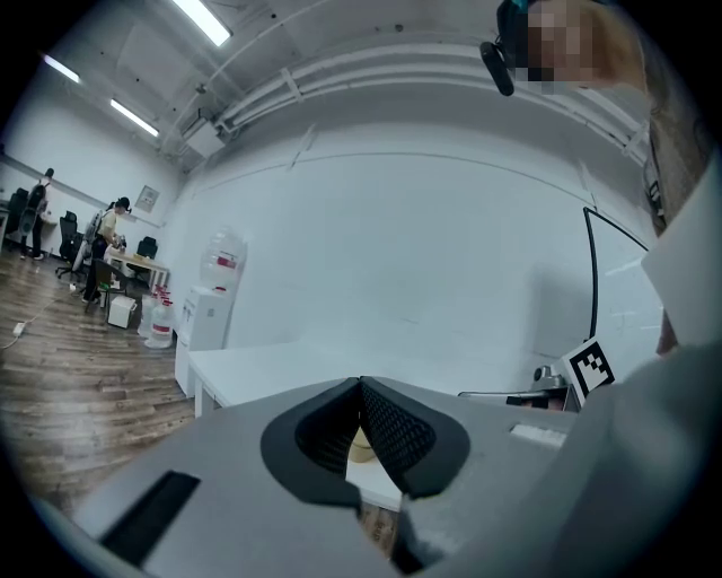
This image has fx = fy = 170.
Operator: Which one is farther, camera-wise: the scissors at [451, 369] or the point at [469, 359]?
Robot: can't see any scissors
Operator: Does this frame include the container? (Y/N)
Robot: Y
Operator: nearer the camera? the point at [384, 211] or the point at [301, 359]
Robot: the point at [301, 359]
